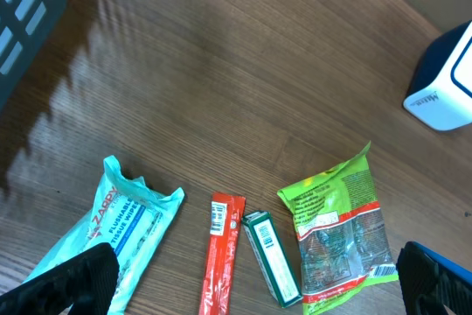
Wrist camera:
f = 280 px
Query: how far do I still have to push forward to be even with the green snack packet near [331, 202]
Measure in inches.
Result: 7.1 inches
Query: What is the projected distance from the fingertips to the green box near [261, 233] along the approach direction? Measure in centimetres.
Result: 14.7 centimetres
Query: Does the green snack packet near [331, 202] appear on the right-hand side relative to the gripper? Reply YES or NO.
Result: YES
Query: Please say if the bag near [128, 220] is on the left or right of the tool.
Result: left
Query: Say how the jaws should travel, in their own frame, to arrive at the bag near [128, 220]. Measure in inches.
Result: 4.4 inches to the left, 3.2 inches down, 4.8 inches forward
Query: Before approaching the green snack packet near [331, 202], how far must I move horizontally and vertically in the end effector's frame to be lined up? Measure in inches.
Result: 3.0 inches to the right, 4.1 inches down
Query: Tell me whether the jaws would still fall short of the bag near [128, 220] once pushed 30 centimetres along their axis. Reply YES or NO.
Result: NO
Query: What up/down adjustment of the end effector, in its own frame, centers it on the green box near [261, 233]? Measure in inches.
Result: 4.6 inches down
